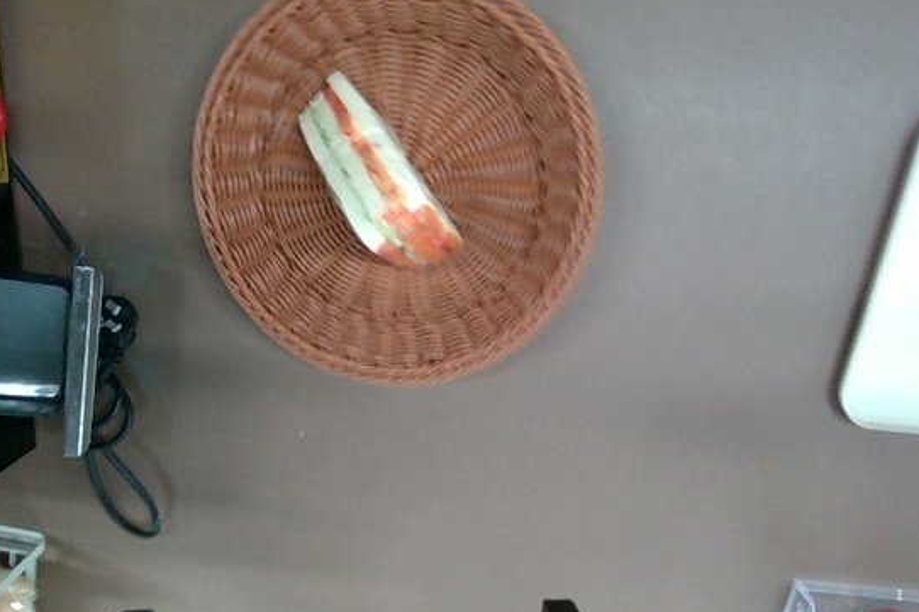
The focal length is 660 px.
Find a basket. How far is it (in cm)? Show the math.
Location: (482, 95)
Opposite edges: (194, 176), (601, 176)
Size in pixels = 601 - 194 = 407 px
Real size ≈ 29.3 cm
Distance = focal length · real size / size in pixels = 660 · 29.3 / 407 = 47.5 cm
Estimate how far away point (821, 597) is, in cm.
64.6
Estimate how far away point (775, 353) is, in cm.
56.8
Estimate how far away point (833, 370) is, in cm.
57.3
